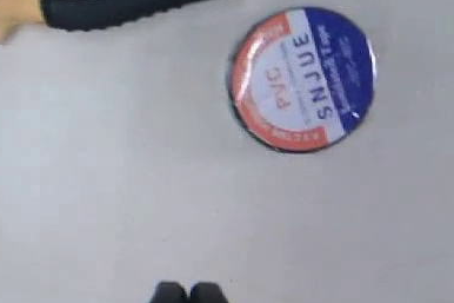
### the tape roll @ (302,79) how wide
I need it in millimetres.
Approx. 53 mm.

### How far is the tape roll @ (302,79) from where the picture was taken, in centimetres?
Approx. 21.0 cm.

